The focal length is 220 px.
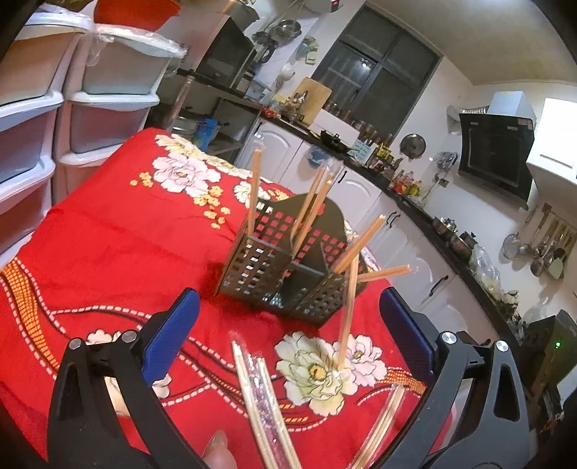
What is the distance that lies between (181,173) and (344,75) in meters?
2.45

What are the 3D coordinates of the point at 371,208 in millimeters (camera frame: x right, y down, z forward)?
(755, -196, 1897)

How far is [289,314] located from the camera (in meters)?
0.31

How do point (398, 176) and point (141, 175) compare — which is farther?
point (398, 176)

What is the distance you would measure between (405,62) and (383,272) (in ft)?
9.39

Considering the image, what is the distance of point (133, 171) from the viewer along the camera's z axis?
363 millimetres

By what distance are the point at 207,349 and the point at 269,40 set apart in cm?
144.7

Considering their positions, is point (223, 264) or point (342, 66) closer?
point (223, 264)

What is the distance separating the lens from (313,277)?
27.3 centimetres

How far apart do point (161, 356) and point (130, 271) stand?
0.681 ft

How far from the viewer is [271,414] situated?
0.17 meters

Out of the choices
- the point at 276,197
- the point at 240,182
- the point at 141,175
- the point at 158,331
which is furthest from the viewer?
the point at 276,197

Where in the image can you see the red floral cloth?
[108, 234]

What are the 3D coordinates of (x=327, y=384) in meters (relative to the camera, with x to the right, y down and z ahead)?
(0.052, 0.201, 0.238)

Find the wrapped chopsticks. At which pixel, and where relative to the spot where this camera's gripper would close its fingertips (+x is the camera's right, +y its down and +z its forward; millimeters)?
[263, 407], offset (-25, 149, 45)

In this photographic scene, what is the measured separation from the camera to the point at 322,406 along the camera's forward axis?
0.20 m

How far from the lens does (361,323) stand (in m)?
0.37

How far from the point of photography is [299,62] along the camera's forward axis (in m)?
1.85

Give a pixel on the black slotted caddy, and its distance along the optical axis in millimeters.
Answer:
(281, 274), 264 millimeters

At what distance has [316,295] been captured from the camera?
0.29 m
